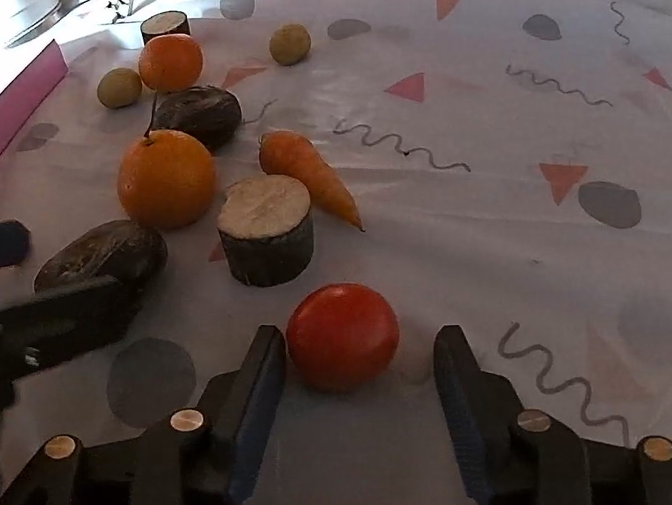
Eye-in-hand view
distance the small carrot seen at (290,154) to the red tomato seen at (342,334) = 8.5 centimeters
farther item, the red tomato vs the patterned cloth = the patterned cloth
the red tomato width across = 3.0 centimeters
distance from camera to the yellowish fruit seen at (120,86) = 22.3 centimeters
